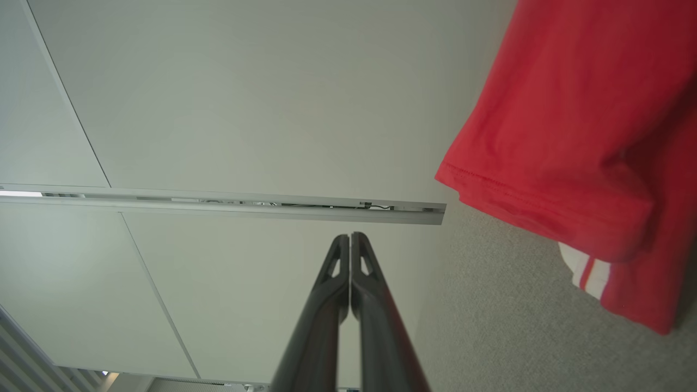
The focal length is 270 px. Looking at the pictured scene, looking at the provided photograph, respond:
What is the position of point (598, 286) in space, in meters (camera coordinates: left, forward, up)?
(-0.138, 0.143, -0.039)

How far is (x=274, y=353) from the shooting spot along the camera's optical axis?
112.7 cm

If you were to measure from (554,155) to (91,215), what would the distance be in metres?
1.145

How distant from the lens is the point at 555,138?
137 mm

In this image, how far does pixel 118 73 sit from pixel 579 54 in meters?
0.868

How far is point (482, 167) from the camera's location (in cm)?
20.5

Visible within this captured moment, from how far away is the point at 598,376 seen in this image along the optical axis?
0.149 meters

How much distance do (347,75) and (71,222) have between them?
991mm

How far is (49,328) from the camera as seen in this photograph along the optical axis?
3.550ft

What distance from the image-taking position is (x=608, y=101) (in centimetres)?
10.9

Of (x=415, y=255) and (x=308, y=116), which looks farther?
(x=415, y=255)

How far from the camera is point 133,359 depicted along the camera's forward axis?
120.3 centimetres

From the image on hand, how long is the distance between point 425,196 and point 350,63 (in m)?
0.397

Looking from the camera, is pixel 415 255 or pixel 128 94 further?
pixel 415 255

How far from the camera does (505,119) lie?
0.190 metres

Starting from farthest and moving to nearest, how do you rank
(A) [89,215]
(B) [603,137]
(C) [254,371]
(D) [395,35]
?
(C) [254,371]
(A) [89,215]
(D) [395,35]
(B) [603,137]

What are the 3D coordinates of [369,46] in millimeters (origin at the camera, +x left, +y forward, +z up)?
(-48, 588, 375)

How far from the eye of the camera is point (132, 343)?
114.3 cm

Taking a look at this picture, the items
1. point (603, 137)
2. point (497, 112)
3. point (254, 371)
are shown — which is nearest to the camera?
point (603, 137)

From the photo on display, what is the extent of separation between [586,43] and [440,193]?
0.657 m

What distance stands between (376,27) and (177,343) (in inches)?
53.32

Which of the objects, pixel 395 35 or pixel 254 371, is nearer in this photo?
pixel 395 35

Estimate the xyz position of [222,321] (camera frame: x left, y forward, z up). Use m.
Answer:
(0.489, 1.041, -0.411)
